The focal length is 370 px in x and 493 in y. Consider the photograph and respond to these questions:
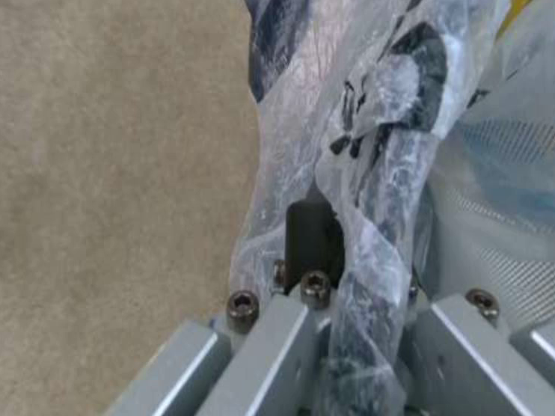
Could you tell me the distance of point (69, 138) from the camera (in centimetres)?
40.8

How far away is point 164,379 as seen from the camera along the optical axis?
0.077 metres

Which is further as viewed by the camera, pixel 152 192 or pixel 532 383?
pixel 152 192

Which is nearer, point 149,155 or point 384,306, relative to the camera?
point 384,306

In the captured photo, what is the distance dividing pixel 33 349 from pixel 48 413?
49 millimetres

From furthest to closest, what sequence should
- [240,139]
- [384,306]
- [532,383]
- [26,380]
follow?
[240,139], [26,380], [384,306], [532,383]

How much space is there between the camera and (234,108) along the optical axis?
472 mm

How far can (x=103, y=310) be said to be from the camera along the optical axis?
391 mm

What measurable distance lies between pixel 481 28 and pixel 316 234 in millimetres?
68

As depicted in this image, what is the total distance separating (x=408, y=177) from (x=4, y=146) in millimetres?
441

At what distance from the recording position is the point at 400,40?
0.106 metres

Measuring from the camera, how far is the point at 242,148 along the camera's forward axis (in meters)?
0.464

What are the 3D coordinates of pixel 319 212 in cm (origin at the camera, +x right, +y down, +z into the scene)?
(1.5, 0.1, 12.7)

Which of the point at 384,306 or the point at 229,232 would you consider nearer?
the point at 384,306

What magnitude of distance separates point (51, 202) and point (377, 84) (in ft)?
1.297

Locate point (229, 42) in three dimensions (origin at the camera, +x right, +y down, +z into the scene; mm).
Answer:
(-64, -167, 486)

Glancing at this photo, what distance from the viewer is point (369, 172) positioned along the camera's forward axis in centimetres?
10.4

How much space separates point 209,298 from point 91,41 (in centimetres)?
26.4

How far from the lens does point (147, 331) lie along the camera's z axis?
1.301ft

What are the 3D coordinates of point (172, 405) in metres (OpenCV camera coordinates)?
(-0.021, 0.030, 0.074)

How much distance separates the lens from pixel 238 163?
0.458m

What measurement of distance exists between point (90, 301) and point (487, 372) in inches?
15.74

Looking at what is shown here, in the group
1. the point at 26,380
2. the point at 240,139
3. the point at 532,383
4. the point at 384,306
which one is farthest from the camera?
the point at 240,139
